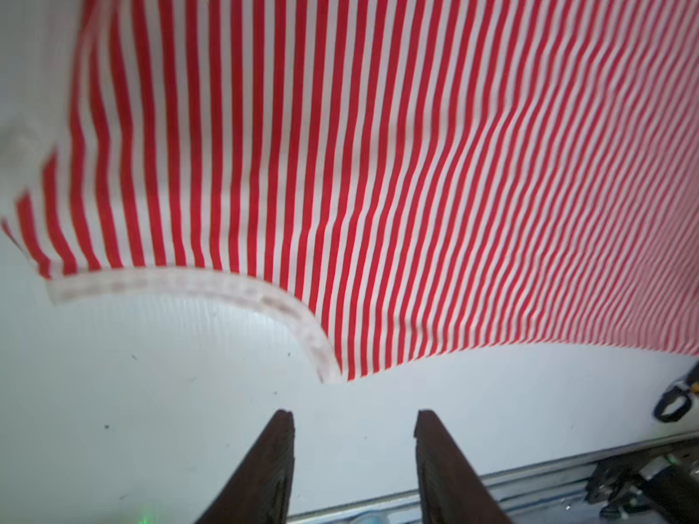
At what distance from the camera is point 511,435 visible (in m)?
0.297

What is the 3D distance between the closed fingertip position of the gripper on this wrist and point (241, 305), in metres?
0.114

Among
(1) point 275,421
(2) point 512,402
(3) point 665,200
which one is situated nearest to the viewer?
(1) point 275,421

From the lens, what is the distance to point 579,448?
338 millimetres

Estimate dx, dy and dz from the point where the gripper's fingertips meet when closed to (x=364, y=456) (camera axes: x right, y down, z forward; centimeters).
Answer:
(1.1, 11.2, 16.5)

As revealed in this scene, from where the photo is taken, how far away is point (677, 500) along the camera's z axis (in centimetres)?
34.5

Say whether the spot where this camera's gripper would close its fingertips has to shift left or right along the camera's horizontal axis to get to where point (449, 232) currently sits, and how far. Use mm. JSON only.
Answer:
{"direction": "right", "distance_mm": 66}

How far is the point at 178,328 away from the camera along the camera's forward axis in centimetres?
17.9

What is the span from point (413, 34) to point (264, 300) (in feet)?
0.531

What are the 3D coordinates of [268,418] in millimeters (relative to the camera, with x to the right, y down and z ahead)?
(-61, 110, 220)

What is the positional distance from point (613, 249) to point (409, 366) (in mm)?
189

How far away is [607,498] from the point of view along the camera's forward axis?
383mm

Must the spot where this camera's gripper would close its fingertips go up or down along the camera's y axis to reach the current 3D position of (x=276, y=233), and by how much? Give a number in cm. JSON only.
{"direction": "up", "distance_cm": 6.5}

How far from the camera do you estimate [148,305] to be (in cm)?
17.0

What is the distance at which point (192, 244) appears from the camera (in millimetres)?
163

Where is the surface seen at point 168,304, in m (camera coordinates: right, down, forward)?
(-0.105, 0.023, 0.172)

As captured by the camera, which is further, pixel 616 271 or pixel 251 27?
pixel 616 271

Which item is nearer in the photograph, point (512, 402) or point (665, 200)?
point (665, 200)

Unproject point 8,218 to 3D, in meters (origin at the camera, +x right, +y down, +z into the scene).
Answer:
(-0.160, -0.019, 0.140)

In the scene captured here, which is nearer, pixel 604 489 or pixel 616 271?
pixel 616 271

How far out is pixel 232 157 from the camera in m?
0.153

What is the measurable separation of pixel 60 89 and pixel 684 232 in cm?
43.0

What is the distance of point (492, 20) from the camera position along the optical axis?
154mm

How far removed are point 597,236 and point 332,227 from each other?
0.688 feet

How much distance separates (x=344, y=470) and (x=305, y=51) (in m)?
0.294

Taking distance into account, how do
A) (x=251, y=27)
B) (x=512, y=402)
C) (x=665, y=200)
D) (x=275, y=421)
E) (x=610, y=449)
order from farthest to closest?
(x=610, y=449) → (x=512, y=402) → (x=665, y=200) → (x=251, y=27) → (x=275, y=421)

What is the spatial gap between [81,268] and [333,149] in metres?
0.145
